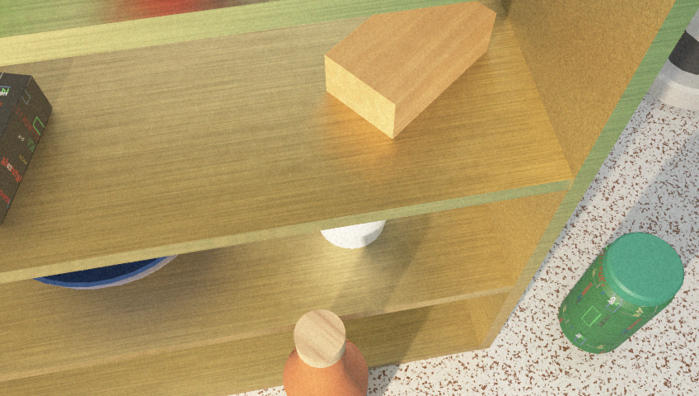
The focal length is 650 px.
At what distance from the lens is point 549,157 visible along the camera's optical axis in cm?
34.6

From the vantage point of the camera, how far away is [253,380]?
22.90 inches

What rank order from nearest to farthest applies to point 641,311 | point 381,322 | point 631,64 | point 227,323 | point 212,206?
point 631,64
point 212,206
point 227,323
point 641,311
point 381,322

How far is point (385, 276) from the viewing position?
18.56 inches

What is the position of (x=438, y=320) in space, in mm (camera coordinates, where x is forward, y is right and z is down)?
(608, 83, 114)

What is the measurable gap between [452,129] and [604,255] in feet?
0.759

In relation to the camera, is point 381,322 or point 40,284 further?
point 381,322

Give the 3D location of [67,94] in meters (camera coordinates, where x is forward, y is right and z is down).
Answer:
(0.369, -0.160, -0.059)

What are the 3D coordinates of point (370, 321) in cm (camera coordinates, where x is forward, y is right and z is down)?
(60.8, 2.0, 11.5)

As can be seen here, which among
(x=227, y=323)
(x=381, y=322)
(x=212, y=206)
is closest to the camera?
(x=212, y=206)

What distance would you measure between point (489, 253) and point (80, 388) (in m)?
0.379

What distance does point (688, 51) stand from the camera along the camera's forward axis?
70.3cm

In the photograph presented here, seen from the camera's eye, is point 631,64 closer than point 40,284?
Yes

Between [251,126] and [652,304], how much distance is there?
1.097 feet

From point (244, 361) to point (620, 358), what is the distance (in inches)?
13.59

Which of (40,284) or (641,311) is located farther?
(641,311)

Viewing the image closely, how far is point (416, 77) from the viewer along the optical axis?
33.5 centimetres

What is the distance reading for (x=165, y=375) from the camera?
58.4 cm

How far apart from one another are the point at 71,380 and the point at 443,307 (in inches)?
13.53

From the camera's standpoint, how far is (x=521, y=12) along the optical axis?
0.374 meters

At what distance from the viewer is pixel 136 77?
1.229 ft

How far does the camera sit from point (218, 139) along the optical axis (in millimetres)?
353

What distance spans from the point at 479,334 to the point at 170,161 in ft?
1.158
